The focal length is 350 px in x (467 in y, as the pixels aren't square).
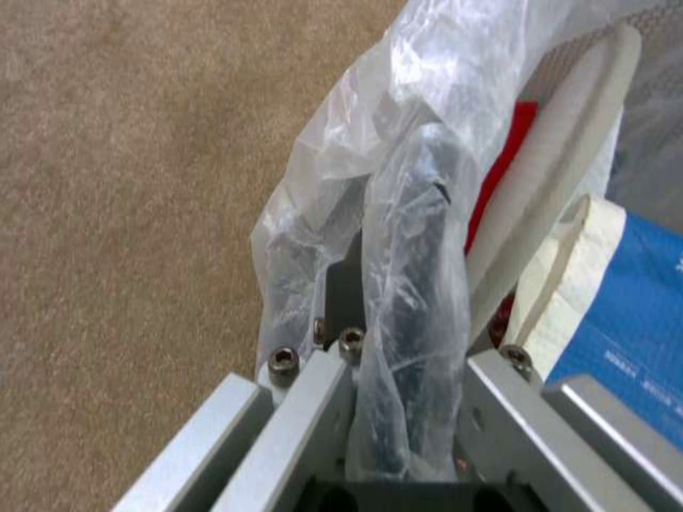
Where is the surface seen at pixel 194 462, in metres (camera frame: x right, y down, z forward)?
(-0.026, 0.028, 0.063)

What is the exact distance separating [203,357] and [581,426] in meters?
0.32

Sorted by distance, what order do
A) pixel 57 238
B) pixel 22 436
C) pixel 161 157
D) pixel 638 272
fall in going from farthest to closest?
pixel 161 157, pixel 57 238, pixel 22 436, pixel 638 272

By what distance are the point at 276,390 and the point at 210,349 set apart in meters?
0.27

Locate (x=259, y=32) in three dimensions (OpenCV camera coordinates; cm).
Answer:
(-11.4, -24.0, 49.0)

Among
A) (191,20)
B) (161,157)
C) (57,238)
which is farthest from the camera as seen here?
(191,20)

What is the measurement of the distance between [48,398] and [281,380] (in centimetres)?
29.8

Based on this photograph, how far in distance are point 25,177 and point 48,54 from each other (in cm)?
12.2

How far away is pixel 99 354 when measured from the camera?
0.993 ft

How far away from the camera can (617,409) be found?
0.07 meters

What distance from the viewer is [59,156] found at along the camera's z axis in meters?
0.34

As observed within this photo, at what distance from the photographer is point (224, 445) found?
0.07 metres

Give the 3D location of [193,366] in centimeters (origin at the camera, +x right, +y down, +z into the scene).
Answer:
(-13.9, 7.7, 32.7)

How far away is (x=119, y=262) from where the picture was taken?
32.9 cm

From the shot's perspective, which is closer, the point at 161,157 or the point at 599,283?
the point at 599,283

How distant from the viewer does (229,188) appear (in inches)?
15.42

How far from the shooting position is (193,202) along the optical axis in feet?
1.22

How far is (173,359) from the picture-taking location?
0.32m

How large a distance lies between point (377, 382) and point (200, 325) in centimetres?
28.7

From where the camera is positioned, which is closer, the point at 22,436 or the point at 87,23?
the point at 22,436

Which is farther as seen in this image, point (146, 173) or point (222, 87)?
point (222, 87)

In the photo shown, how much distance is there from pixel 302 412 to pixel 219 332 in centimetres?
29.3

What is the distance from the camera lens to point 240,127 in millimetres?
422
